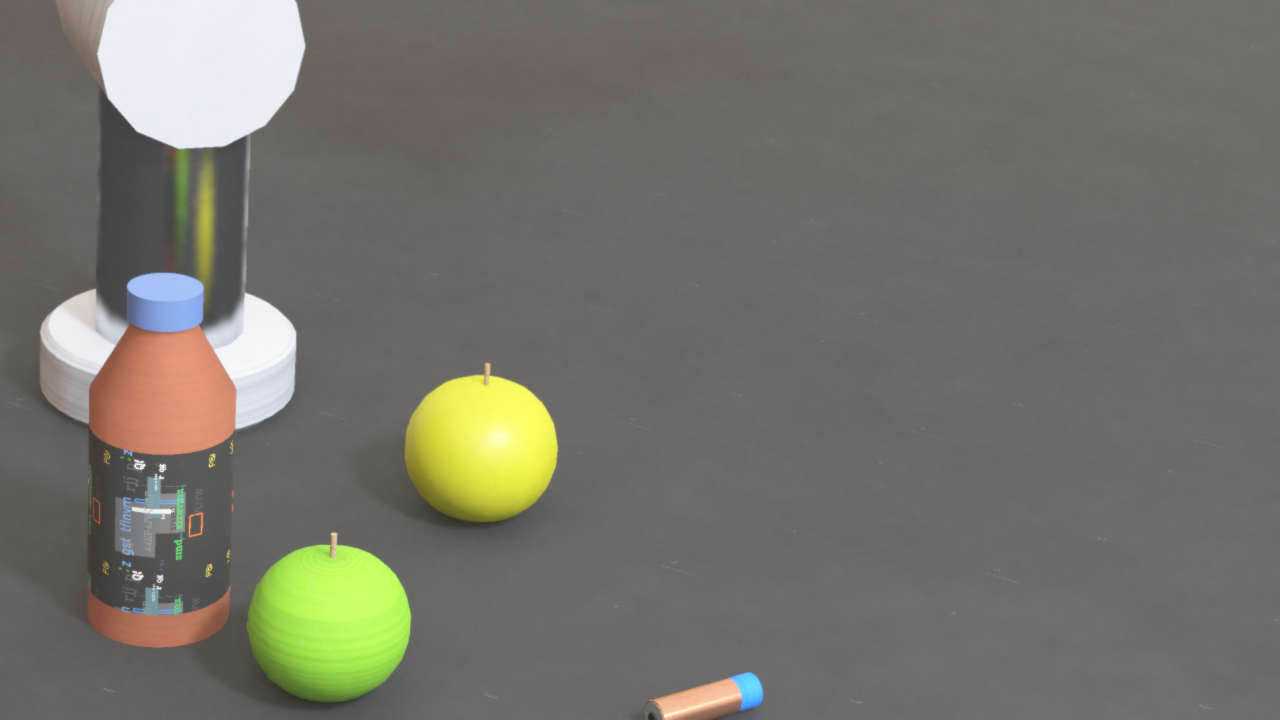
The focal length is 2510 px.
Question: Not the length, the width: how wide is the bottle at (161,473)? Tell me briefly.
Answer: 5.8 centimetres, roughly.

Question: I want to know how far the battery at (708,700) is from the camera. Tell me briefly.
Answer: Approximately 101.4 centimetres.

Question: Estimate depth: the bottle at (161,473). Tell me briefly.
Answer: About 100.3 centimetres.

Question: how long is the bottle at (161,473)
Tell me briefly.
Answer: Maybe 15.5 centimetres.

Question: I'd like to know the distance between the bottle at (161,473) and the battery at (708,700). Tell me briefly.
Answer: I'd say 23.7 centimetres.

